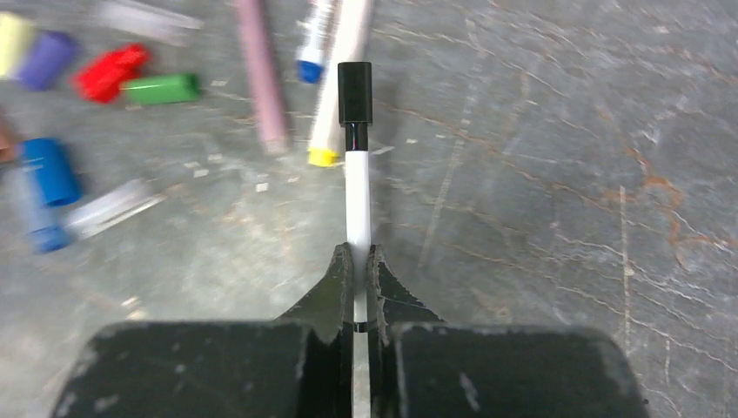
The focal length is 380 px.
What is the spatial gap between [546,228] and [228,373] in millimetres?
158

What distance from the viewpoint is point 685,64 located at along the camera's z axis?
0.153 m

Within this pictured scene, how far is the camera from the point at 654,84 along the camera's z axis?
0.155 meters

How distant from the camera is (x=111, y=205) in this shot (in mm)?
178

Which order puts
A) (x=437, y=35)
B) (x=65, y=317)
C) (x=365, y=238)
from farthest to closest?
(x=65, y=317), (x=437, y=35), (x=365, y=238)

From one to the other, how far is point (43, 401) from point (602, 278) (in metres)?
0.278

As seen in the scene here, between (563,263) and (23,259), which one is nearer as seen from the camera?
(563,263)

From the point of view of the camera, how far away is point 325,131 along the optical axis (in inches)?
6.37

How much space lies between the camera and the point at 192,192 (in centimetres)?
17.9

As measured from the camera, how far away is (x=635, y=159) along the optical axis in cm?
15.6

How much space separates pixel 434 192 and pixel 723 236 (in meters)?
0.119

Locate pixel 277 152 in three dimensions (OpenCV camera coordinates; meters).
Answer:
(-0.042, -0.027, 0.174)

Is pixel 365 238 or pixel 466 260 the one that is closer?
pixel 365 238

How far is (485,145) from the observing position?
0.163 meters

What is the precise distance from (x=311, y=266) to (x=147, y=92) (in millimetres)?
110

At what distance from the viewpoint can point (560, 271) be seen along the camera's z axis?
0.529 ft

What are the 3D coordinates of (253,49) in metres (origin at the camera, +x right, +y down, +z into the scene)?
(-0.050, -0.071, 0.165)

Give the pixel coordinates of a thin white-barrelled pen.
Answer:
[357, 197]
